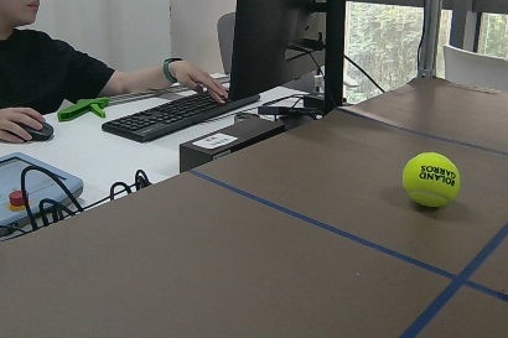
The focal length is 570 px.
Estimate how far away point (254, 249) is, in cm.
63.4
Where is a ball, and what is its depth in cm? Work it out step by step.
Position in the image: (431, 177)
Endpoints: (403, 180), (460, 180)
Apparent size = 460 - 403 = 57 px
Actual size ~ 6.8 cm
Distance from the camera = focal length * actual size / apparent size = 570 * 6.8 / 57 = 68.0 cm
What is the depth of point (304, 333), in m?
0.501
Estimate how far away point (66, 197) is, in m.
0.920
